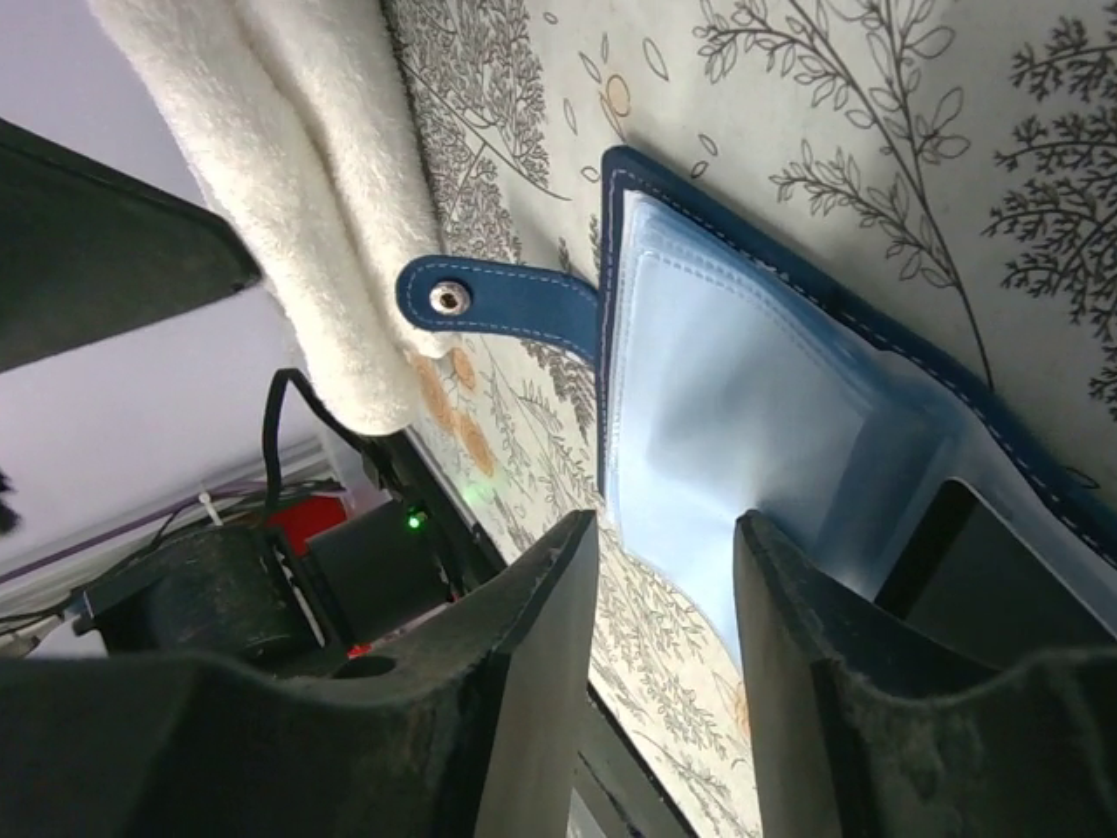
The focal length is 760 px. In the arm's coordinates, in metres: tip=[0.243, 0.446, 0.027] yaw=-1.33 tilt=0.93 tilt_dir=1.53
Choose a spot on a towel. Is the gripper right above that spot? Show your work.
Towel: pixel (267, 74)
Where the gripper would land: (697, 502)
Error right in the picture: about -0.159 m
Error up in the picture: about 0.059 m
Picture right, in the arm's axes = (cos(yaw), sin(yaw)) = (cos(-1.33), sin(-1.33)) = (0.238, -0.971)
Picture up, in the arm's axes = (-sin(yaw), cos(yaw)) = (0.971, 0.238)
Move = error right * picture right + error up * picture up = -0.159 * (0.238, -0.971) + 0.059 * (0.971, 0.238) = (0.019, 0.168) m
Goal = tip + move = (0.243, 0.446) + (0.019, 0.168) = (0.262, 0.614) m
Length of the move = sqrt(0.019^2 + 0.168^2) = 0.169 m
Lined up (within 0.02 m)? 0.169 >= 0.02, so no
